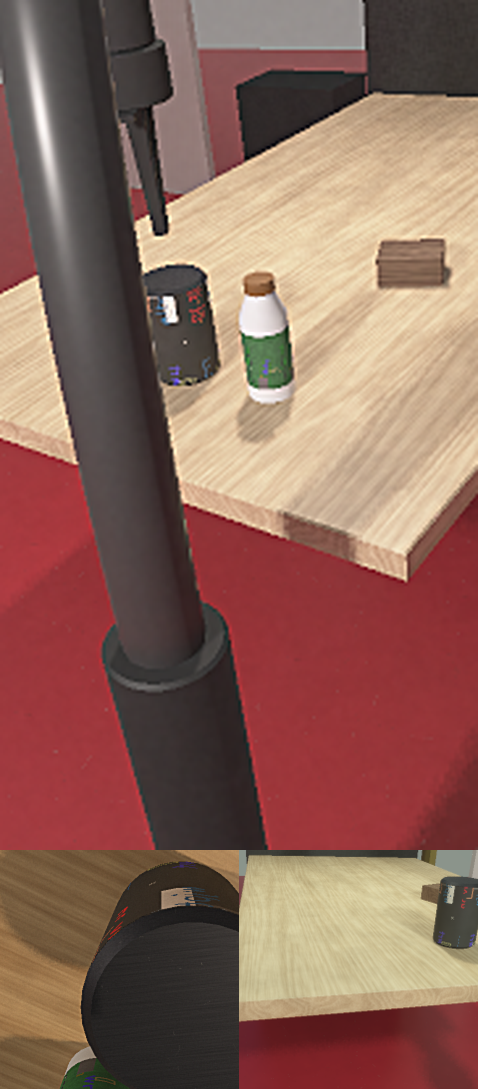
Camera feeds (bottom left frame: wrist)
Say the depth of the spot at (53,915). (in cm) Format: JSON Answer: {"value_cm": 25}
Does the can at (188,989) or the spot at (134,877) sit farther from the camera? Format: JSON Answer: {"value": "spot at (134,877)"}
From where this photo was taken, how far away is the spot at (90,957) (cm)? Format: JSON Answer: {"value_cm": 26}
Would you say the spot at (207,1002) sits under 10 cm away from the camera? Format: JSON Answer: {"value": false}
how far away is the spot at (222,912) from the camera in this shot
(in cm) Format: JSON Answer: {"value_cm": 13}
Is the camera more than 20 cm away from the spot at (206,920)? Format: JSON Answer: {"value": false}
